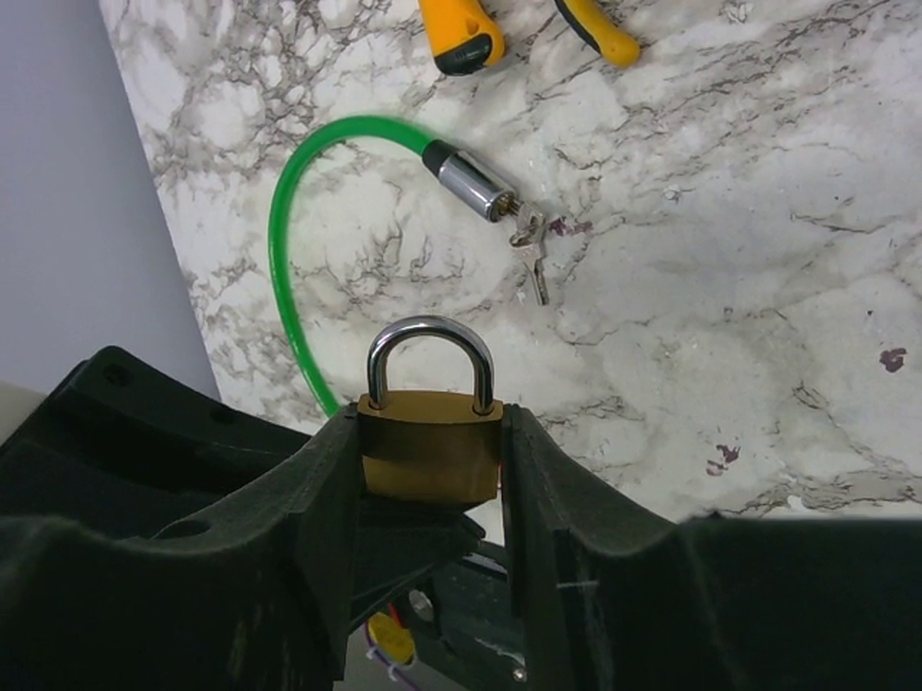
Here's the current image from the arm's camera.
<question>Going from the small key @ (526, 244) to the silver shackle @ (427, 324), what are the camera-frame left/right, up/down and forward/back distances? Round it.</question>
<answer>Left by 4 cm / down by 5 cm / back by 17 cm</answer>
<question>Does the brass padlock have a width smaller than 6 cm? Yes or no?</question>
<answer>Yes</answer>
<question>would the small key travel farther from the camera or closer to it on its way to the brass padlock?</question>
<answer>Closer</answer>
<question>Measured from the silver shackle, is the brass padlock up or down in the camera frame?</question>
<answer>Down</answer>
